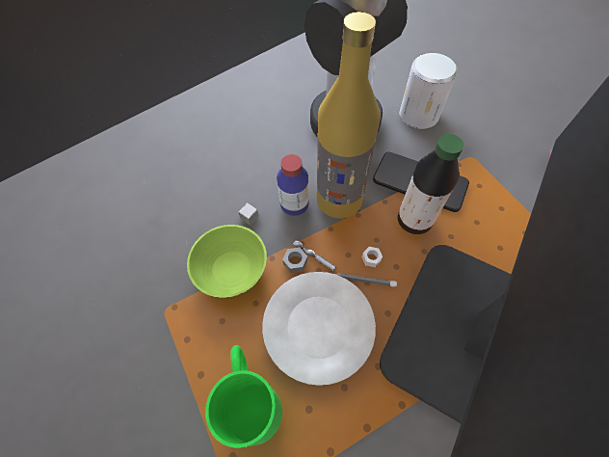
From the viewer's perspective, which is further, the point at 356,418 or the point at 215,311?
the point at 215,311

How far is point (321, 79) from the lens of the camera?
0.761 meters

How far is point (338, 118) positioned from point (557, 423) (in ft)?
1.104

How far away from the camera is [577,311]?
0.778ft

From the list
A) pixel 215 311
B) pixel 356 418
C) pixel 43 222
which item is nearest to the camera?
pixel 356 418

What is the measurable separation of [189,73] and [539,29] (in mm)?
1376

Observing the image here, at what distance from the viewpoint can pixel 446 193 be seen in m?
0.485

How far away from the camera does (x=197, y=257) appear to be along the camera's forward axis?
21.19 inches

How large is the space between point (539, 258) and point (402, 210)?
0.765 ft

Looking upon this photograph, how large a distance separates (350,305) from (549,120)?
53.1 cm

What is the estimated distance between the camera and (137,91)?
163.2 cm

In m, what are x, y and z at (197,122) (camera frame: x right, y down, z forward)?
(-0.205, -0.202, 0.708)

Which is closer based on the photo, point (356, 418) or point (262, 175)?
point (356, 418)

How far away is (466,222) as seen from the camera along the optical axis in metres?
0.588

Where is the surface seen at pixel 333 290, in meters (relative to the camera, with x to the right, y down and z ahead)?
(0.042, 0.088, 0.526)

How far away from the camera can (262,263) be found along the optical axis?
1.736ft

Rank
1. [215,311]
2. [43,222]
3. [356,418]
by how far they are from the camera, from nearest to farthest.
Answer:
[356,418] < [215,311] < [43,222]

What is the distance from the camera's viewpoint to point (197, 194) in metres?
0.626

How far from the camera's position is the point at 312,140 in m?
0.681

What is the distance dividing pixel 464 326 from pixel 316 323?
20.0 cm

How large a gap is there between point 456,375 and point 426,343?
5.0 centimetres

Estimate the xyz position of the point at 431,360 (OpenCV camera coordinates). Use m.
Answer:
(0.164, 0.170, 0.478)

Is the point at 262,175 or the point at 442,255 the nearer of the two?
the point at 442,255
